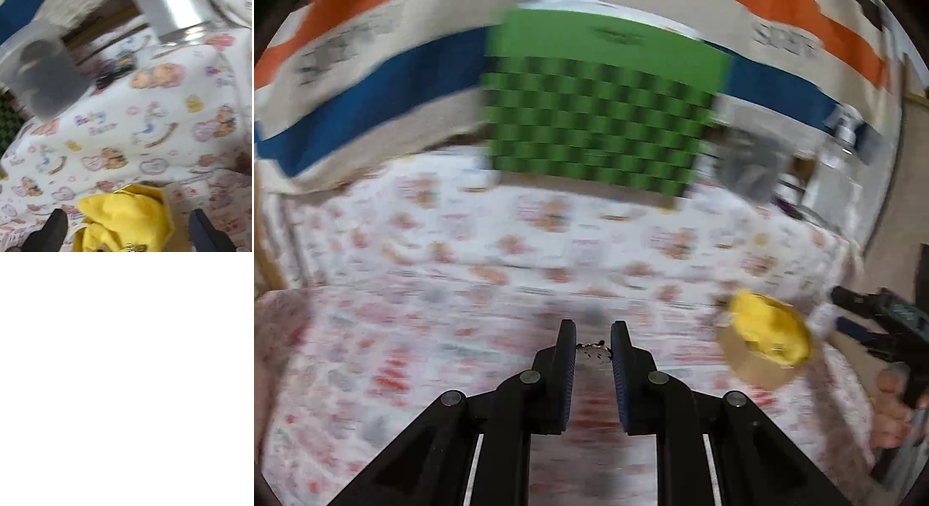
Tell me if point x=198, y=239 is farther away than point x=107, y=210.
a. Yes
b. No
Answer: b. No
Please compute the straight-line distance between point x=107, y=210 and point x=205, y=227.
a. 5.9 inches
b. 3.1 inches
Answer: a. 5.9 inches
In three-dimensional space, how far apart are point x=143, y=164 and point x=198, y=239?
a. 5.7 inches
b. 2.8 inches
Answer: a. 5.7 inches
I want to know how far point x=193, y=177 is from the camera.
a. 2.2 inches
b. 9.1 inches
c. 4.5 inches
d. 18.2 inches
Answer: b. 9.1 inches
